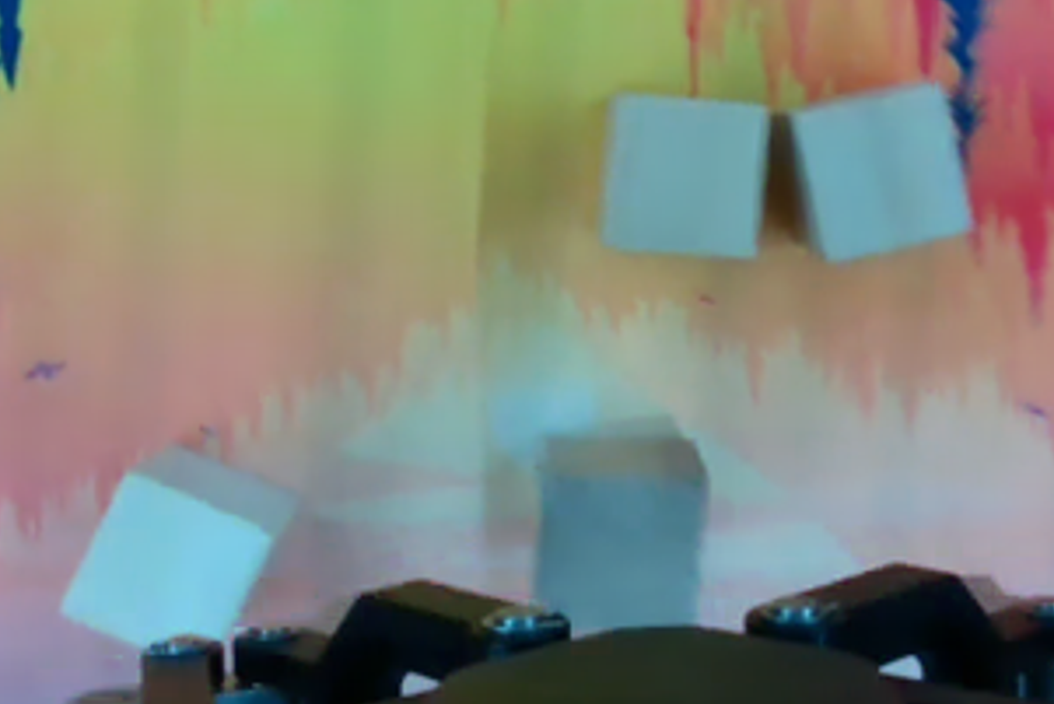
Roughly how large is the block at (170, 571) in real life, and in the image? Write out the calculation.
Real size ≈ 4.3 cm
Opposite edges: (135, 646), (223, 463)
Size in the image = √((223 - 135)² + (646 - 463)²) = 203 px
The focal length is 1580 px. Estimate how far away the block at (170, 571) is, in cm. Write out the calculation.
Depth = focal length × real size / size in the image = 1580 × 4.3 / 203 = 33.5 cm
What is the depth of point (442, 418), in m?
0.379
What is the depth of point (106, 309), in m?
0.367
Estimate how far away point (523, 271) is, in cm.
37.7
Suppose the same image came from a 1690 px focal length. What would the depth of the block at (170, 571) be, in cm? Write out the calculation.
Depth = focal length × real size / size in the image = 1690 × 4.3 / 203 = 35.8 cm
